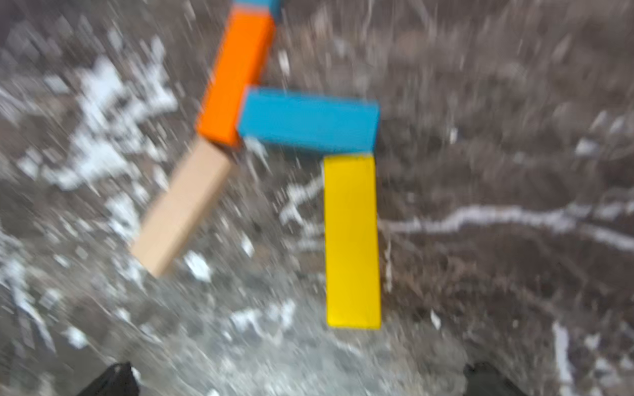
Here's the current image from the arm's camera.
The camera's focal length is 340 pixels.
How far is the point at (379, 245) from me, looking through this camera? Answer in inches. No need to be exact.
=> 8 inches
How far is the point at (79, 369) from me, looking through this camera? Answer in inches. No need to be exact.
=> 9 inches
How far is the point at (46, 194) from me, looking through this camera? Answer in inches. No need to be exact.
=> 11 inches
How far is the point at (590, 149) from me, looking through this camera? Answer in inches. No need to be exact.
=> 8 inches
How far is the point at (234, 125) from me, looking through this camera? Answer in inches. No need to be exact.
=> 9 inches
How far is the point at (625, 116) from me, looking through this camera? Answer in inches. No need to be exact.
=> 7 inches
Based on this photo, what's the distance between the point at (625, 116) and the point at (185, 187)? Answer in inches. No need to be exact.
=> 10 inches
